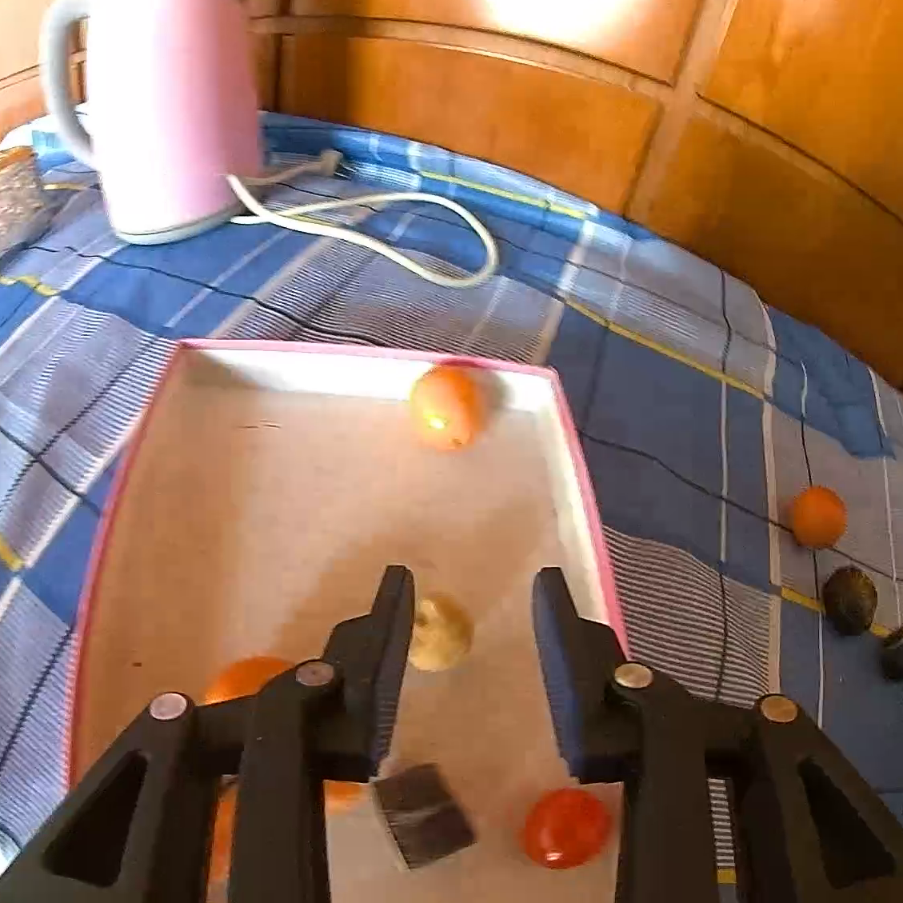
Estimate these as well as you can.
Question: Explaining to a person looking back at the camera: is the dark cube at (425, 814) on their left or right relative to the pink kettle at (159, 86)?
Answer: left

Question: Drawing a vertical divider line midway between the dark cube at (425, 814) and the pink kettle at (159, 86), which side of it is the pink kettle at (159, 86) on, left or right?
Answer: left

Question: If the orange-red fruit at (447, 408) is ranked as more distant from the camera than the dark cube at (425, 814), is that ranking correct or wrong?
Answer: correct

